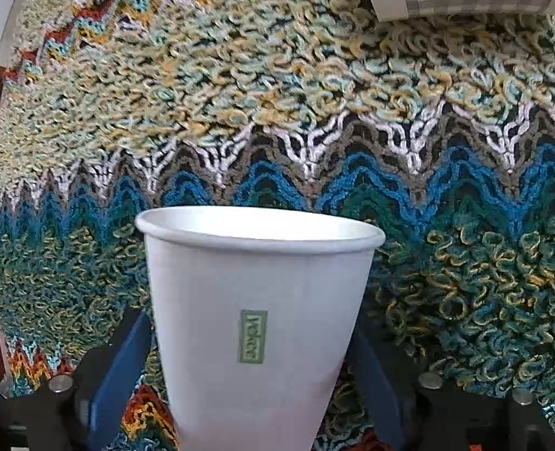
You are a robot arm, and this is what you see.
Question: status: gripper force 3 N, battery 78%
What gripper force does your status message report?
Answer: The status message reports a gripper force of 3 N.

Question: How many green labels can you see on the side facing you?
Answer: Just one.

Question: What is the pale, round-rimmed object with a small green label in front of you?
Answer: A white paper cup.

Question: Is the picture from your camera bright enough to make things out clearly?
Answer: Yes, the scene is well lit and easy to make out.

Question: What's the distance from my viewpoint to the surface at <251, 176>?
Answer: 14.2 cm

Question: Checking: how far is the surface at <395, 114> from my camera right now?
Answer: 12.1 cm

